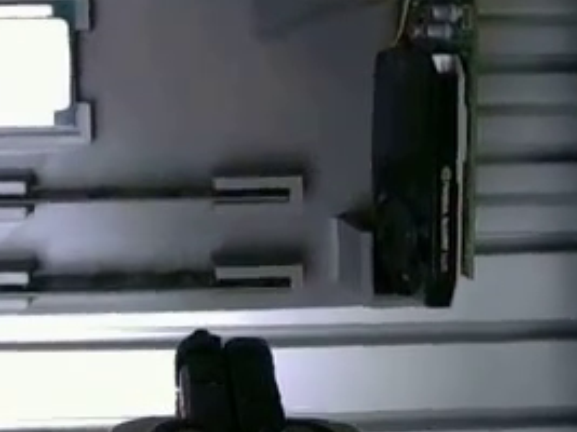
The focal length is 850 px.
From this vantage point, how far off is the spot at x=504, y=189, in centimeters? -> 39.1 cm
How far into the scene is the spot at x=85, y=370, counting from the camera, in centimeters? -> 36.8 cm
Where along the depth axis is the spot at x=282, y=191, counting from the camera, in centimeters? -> 34.7 cm
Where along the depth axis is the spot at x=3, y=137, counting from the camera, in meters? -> 0.332 m
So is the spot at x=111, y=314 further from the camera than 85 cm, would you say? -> no
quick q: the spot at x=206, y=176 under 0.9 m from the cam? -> yes
